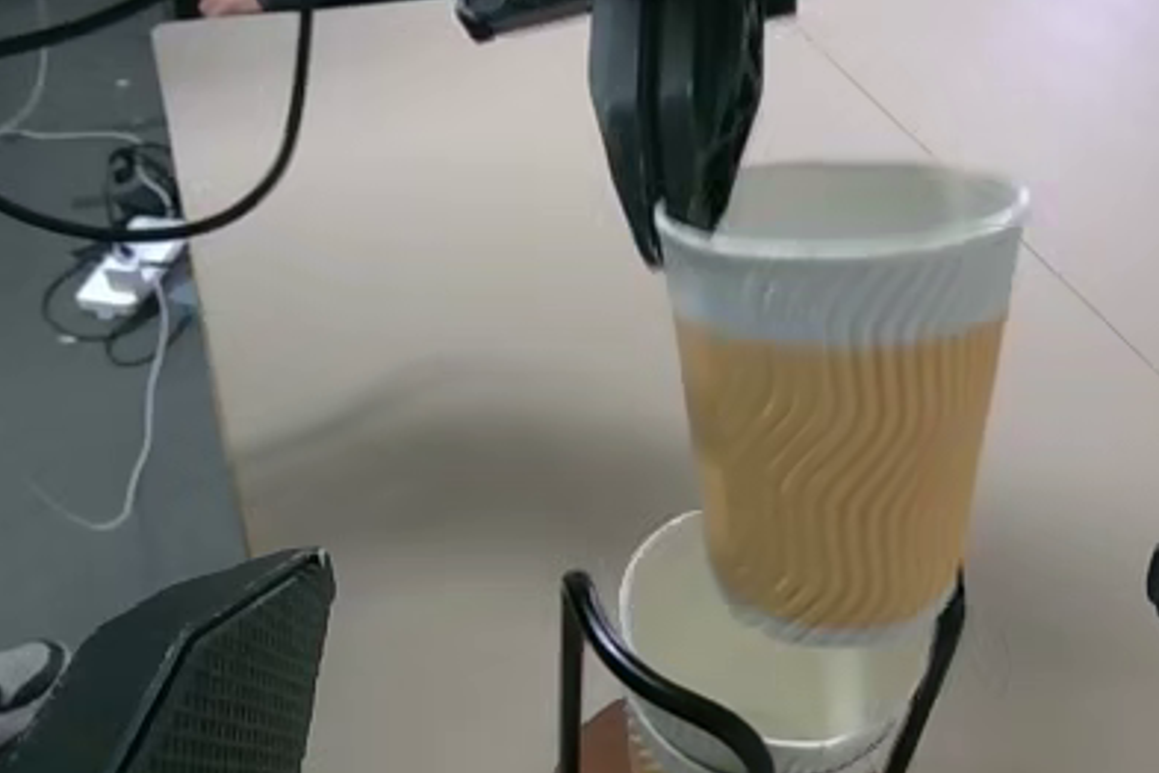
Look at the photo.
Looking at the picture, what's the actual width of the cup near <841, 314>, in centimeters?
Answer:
Approximately 5.5 cm.
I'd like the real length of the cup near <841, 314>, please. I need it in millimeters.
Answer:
Approximately 97 mm.
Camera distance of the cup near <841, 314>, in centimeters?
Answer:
Approximately 19.7 cm.
